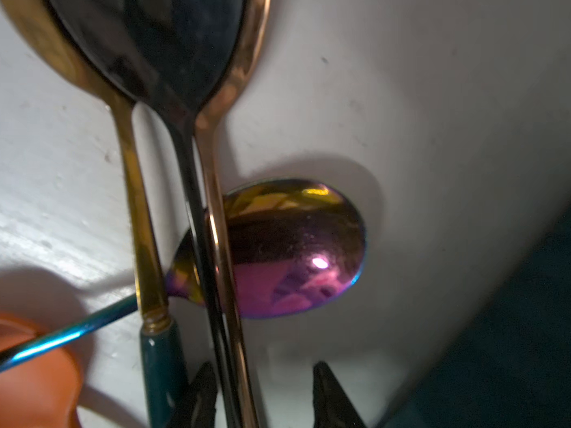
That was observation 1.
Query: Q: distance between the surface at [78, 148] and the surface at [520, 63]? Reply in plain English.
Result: They're about 12.9 centimetres apart.
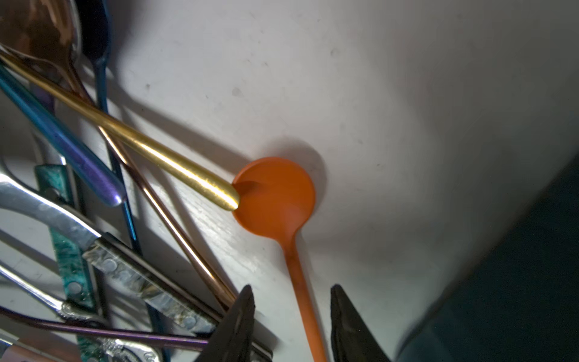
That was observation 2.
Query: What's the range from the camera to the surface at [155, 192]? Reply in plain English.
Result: Its depth is about 10.1 centimetres.
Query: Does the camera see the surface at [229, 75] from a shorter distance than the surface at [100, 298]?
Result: yes
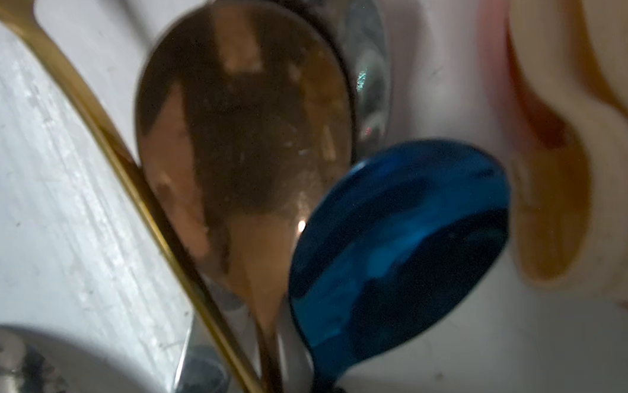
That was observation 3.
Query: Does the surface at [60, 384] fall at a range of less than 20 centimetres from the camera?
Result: yes
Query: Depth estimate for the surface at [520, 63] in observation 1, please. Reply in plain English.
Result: 9.2 centimetres or so.
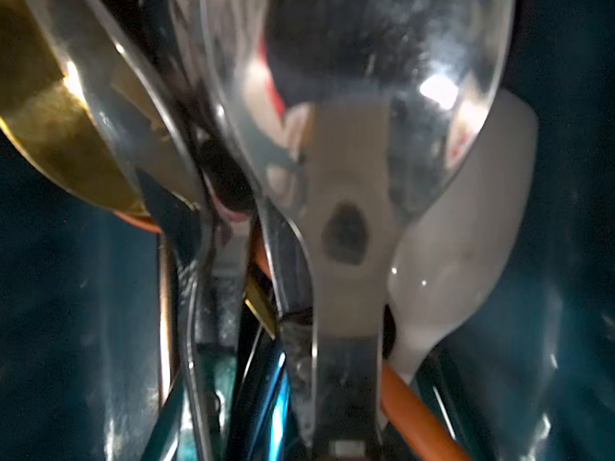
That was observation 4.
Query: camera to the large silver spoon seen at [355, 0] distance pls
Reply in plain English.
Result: I'd estimate 7.5 centimetres.
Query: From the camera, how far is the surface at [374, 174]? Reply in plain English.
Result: The camera is 8.3 centimetres from the surface at [374, 174].
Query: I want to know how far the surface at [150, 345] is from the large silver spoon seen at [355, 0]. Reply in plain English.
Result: 11.7 centimetres
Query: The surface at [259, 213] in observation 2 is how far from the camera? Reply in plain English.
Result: The depth is 10.3 centimetres.
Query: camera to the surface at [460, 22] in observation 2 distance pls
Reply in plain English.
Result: Around 9.5 centimetres.
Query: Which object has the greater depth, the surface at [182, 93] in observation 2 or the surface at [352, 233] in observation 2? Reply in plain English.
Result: It would be the surface at [352, 233] in observation 2.
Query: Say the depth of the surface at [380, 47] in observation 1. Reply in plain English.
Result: It's 7.9 centimetres away.
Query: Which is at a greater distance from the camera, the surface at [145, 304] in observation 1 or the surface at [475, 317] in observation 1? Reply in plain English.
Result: That would be the surface at [475, 317] in observation 1.
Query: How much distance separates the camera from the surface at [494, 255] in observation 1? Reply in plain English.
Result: 11.0 centimetres or so.
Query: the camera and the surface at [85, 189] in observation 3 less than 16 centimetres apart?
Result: yes
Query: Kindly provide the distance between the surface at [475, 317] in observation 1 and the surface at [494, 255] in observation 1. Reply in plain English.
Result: 2.4 centimetres
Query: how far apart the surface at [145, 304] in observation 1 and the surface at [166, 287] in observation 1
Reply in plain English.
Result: I'd say 0.8 centimetres.
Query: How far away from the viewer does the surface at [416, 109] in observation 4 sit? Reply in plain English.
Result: I'd estimate 8.0 centimetres.
